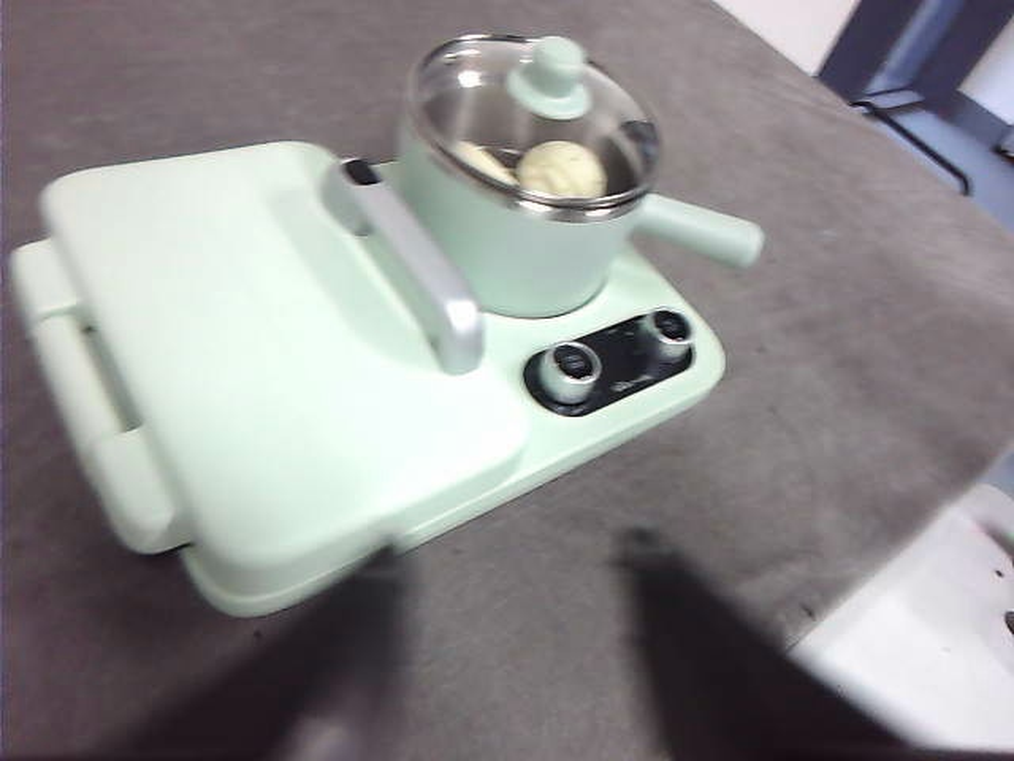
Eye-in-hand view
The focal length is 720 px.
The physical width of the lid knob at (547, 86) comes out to 4 centimetres.
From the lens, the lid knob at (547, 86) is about 40 centimetres away.
